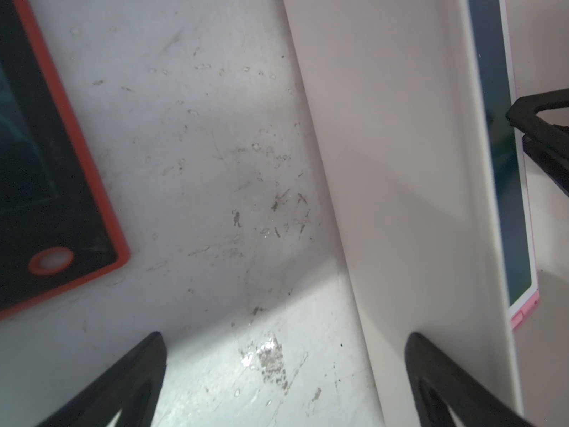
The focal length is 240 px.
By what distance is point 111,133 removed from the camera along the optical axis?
0.087 meters

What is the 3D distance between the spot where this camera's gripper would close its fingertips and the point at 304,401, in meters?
0.054

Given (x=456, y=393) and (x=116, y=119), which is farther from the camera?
(x=116, y=119)

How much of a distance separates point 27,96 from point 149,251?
5.8cm

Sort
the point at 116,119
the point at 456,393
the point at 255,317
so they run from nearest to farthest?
the point at 456,393
the point at 116,119
the point at 255,317

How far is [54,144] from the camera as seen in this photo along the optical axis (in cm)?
7.8

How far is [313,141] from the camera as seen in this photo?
12.4cm

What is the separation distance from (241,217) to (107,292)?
0.055 metres

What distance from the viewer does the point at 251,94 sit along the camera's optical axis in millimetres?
110

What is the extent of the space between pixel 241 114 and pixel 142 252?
0.067 m

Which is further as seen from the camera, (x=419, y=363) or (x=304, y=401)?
(x=304, y=401)

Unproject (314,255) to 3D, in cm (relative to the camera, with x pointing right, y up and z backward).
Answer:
(1.6, -2.1, -12.7)

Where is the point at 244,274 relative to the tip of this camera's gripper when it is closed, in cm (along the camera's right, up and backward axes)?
(-2.1, 2.3, -1.5)

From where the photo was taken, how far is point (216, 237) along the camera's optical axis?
0.344 ft

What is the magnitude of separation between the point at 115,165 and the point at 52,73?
0.031m

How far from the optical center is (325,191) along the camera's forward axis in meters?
0.129

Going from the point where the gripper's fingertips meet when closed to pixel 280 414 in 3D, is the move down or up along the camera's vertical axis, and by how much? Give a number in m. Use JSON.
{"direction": "down", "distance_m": 0.045}

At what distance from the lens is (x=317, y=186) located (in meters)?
0.126

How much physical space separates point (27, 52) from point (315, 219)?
0.392ft

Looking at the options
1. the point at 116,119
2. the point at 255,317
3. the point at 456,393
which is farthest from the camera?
the point at 255,317

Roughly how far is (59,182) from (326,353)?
137 millimetres

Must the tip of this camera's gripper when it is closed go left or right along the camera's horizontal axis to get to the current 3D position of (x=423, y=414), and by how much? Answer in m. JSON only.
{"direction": "right", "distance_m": 0.046}

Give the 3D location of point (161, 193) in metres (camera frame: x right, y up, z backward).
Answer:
(-0.048, 0.007, -0.095)

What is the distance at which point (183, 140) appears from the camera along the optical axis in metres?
0.098

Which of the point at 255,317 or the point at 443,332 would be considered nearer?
the point at 443,332

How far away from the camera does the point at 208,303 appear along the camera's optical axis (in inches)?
4.11

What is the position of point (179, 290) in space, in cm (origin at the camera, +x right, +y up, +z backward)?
(-4.3, -2.9, -9.9)
